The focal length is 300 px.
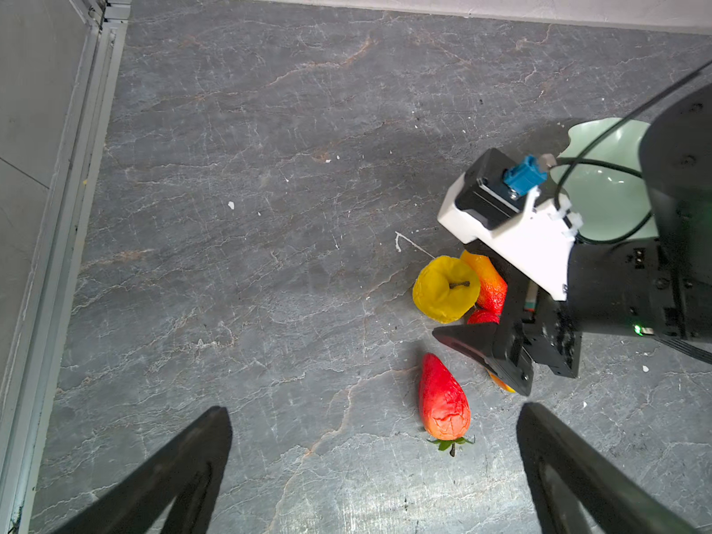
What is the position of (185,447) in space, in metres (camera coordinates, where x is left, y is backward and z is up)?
(0.044, -0.083, -0.044)

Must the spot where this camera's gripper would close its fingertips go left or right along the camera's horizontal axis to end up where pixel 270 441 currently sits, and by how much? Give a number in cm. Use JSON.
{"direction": "left", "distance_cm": 8.8}

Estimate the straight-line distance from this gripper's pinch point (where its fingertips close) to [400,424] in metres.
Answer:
0.243

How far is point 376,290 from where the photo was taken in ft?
1.136

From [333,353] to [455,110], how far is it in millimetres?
360

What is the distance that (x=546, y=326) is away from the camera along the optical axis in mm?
182

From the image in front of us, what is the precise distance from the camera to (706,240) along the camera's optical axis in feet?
0.379

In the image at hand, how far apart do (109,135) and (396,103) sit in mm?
364

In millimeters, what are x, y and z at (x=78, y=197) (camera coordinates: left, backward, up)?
(314, -359, 74)

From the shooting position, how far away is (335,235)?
14.19 inches

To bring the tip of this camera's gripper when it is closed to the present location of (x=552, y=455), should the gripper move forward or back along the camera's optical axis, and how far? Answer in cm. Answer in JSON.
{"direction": "back", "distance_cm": 2.2}

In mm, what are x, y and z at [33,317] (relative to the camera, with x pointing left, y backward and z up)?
(340, -341, -50)

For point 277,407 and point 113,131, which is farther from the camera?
point 113,131

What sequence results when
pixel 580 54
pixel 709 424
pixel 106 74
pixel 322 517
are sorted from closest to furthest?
pixel 322 517
pixel 709 424
pixel 106 74
pixel 580 54

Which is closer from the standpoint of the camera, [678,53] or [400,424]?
[400,424]

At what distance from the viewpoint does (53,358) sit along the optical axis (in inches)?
12.21

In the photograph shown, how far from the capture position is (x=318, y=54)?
43.1 centimetres

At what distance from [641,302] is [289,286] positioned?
0.973ft

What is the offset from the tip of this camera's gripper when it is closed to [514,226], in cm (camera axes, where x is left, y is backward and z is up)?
(-8.8, -7.5, 7.1)

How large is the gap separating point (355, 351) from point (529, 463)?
249mm

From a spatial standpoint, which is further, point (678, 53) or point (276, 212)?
point (678, 53)

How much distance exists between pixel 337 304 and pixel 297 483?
0.540 feet

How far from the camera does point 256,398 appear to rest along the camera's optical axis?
0.310 m

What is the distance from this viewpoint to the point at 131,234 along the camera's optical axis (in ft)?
1.135

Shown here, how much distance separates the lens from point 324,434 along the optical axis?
0.306m

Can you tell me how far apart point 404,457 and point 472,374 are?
10.9cm

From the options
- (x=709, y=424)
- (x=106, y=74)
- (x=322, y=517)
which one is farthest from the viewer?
(x=106, y=74)
